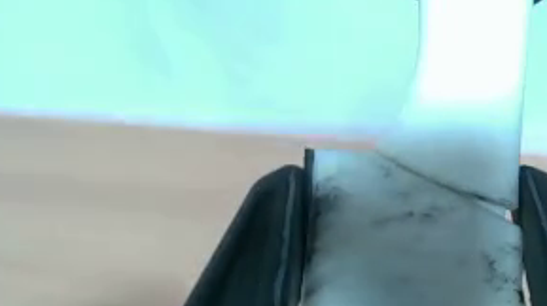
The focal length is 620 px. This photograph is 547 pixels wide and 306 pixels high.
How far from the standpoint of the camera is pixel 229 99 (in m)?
0.670

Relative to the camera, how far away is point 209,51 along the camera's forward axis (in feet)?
2.084

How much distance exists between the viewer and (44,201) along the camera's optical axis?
0.718 m

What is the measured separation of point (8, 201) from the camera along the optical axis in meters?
0.729

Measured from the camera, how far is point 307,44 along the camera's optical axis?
0.586 meters

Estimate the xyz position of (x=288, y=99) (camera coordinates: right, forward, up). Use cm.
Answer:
(1.8, 64.2, 5.4)

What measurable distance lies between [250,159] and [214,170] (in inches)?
1.66

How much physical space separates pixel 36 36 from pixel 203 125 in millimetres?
188

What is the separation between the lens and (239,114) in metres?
0.678

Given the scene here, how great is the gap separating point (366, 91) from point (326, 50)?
2.20 inches

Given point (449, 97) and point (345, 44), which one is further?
point (345, 44)

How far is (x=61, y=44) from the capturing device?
688mm

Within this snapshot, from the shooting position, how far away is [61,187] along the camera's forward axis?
73.2 cm

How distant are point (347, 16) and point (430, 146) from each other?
0.448 metres

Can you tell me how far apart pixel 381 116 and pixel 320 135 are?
74 millimetres

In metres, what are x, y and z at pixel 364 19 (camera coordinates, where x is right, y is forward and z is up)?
(0.081, 0.548, 0.116)

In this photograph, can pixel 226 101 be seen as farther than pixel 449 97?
Yes

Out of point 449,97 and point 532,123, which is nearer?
point 449,97

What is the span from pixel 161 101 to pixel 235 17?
6.00 inches

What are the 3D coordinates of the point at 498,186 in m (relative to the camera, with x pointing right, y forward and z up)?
(0.044, 0.118, -0.006)

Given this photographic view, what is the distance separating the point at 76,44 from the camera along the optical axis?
2.238 feet
